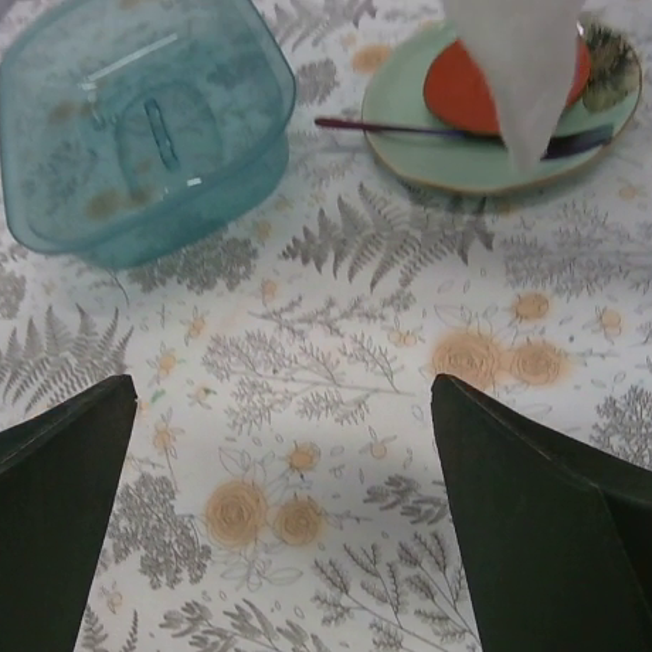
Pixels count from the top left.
Q: How far from the tips of my gripper is the green plate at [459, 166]?
A: 314mm.
